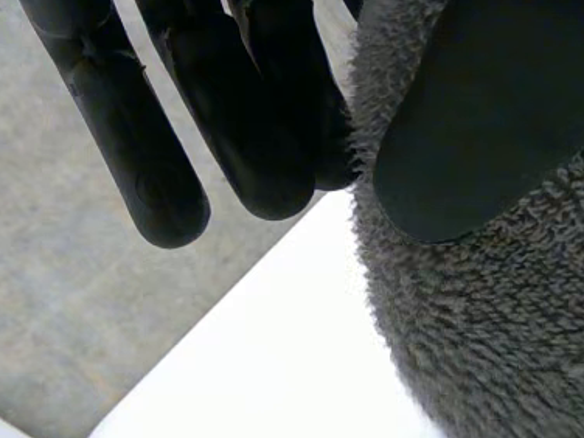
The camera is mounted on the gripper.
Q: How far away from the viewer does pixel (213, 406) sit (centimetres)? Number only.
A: 57.0
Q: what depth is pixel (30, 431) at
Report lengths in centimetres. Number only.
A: 71.3
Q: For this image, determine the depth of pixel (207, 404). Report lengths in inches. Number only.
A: 22.8
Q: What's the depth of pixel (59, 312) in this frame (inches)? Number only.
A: 27.3
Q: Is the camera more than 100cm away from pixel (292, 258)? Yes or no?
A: no
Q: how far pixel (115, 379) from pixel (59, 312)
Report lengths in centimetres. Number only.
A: 10.4
